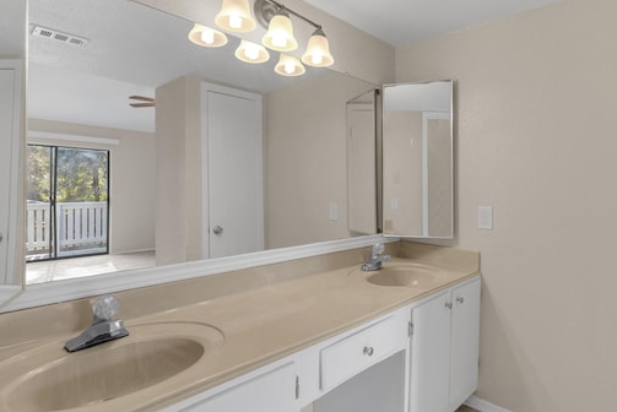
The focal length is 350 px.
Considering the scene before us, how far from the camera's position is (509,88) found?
1.83m

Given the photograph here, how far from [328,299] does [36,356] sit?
0.93 meters

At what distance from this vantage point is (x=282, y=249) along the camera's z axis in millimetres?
1732

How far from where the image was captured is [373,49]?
217 centimetres

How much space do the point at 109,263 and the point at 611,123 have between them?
2.16m

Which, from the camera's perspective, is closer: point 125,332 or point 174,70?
point 125,332

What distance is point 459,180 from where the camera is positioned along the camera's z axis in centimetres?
203

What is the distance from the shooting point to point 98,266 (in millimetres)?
1260

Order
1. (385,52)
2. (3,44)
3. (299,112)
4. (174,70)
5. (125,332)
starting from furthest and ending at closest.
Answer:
(385,52) > (299,112) > (174,70) > (125,332) > (3,44)

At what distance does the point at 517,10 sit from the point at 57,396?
8.00 feet

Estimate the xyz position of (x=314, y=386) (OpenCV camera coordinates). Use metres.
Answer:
(0.02, 0.58, 1.13)

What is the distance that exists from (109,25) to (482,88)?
177cm

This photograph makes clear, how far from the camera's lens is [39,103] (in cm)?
116

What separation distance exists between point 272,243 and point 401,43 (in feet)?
5.05

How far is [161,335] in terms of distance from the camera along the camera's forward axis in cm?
114

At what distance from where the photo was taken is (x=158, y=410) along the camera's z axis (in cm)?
80

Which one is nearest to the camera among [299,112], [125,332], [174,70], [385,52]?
[125,332]

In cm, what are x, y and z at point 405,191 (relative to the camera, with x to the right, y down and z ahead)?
(62, -9, 217)

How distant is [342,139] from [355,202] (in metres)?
0.38

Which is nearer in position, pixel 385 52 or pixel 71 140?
pixel 71 140

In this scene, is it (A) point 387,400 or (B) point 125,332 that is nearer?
(B) point 125,332

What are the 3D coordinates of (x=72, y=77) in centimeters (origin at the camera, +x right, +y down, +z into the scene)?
(-75, -41, 123)

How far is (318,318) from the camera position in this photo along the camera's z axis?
1.26 metres
